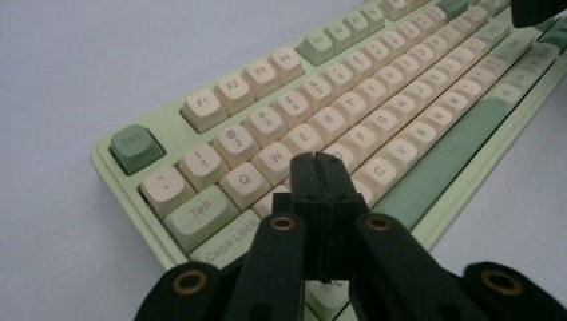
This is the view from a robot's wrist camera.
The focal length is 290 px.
- An arm moving in from the image's left side grabs the first object it reaches horizontally. Which is it, the spacebar or the green Esc key located at <137, 150>?
[A] the spacebar [B] the green Esc key
- B
- Where should a robot be, left or right of the green Esc key located at <137, 150>, to pull it away from the side edge of the picture it's nearest?
[A] left [B] right
- B
- Moving sideways, through which edge could the keyboard located at <408, 90> leave the frame only after the longer trip: right or left?
[A] left [B] right
- A
- If I pad the canvas so the spacebar ends up centred, which side needs no padding, left or right?
[A] right [B] left
- B
